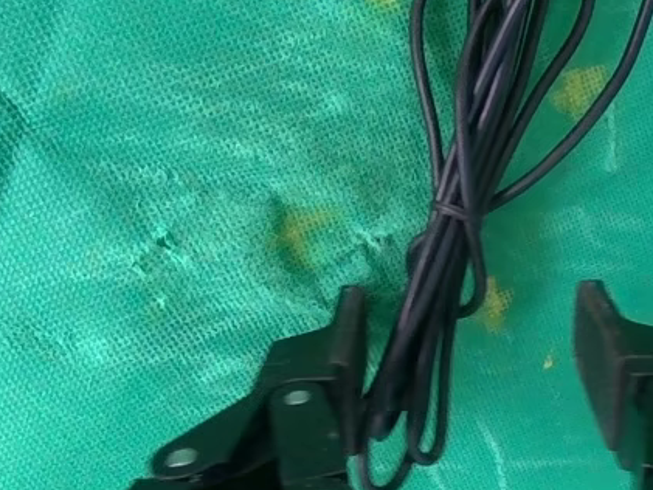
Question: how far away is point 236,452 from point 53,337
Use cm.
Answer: roughly 6.7 centimeters

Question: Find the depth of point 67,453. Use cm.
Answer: Approximately 16.3 centimeters.

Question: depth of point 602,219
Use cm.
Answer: That's 17.4 centimeters.

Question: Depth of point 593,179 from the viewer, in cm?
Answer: Its depth is about 17.1 centimeters.

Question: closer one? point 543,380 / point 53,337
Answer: Point 53,337 is closest.

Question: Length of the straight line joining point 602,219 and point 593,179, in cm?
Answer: Best guess: 1.2 centimeters.

